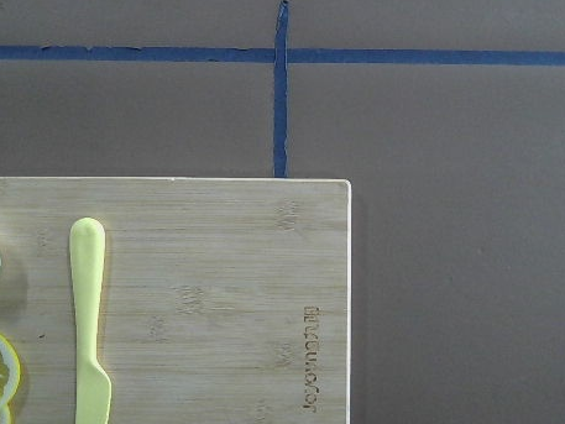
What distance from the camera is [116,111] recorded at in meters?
0.403

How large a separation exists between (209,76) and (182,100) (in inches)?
1.01

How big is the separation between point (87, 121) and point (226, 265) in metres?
0.140

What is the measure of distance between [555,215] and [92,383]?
33.8 cm

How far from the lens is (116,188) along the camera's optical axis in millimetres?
387

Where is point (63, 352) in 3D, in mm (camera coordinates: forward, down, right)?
(379, 94, -146)

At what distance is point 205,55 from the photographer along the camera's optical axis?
0.407 metres

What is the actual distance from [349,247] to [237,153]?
0.332ft

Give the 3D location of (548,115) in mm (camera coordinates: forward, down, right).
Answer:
(410, -68, 187)

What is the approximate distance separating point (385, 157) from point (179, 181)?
143mm

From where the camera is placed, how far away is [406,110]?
408 mm

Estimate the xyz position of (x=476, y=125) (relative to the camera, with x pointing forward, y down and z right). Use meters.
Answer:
(0.408, -0.060, 0.136)

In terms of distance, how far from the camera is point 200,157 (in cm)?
40.3

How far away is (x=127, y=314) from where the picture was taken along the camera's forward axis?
1.252 feet

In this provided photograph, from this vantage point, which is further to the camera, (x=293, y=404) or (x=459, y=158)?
(x=459, y=158)

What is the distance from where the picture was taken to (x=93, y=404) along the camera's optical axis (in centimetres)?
37.6

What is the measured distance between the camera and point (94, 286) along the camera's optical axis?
376mm

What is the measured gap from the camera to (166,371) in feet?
1.248

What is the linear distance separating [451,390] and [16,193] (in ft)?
1.069

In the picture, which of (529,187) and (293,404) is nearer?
(293,404)
